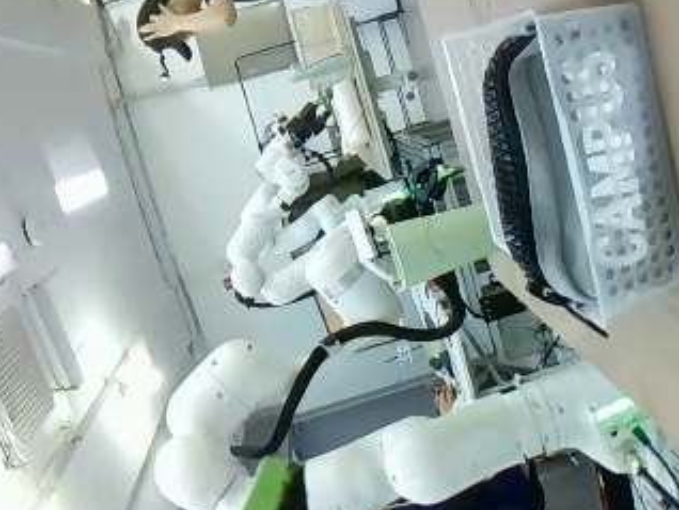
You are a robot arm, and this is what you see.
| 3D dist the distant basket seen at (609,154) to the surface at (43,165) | 3.85 m |
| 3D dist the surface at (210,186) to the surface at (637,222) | 5.20 m |
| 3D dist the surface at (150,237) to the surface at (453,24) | 4.73 m |
